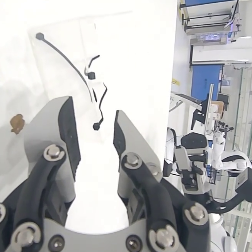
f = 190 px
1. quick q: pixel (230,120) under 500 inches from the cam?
Yes
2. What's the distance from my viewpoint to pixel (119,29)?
250 millimetres.
